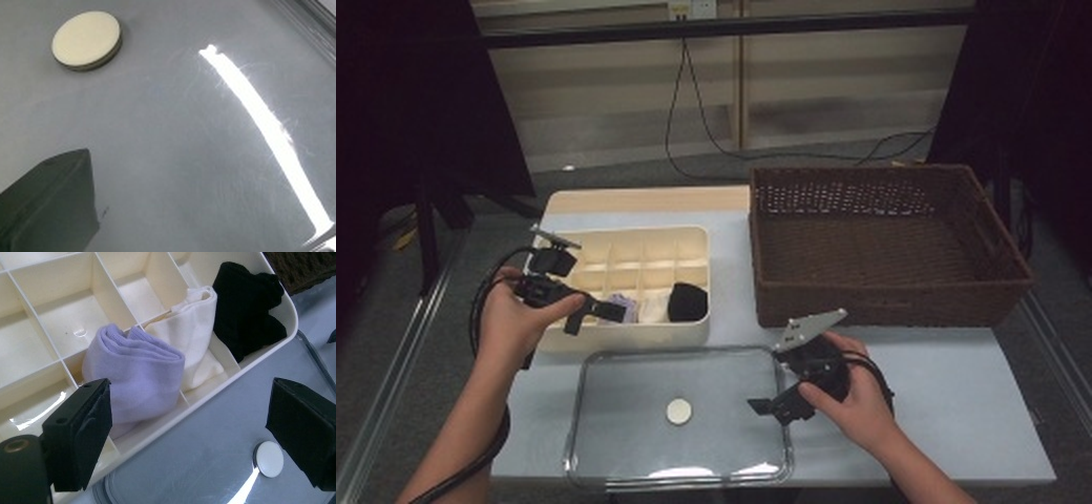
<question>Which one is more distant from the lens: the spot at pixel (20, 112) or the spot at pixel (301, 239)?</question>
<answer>spot at pixel (20, 112)</answer>
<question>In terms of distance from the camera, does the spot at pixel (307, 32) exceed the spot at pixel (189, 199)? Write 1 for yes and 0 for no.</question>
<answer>1</answer>
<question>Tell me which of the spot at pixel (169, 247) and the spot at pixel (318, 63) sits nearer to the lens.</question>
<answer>spot at pixel (169, 247)</answer>
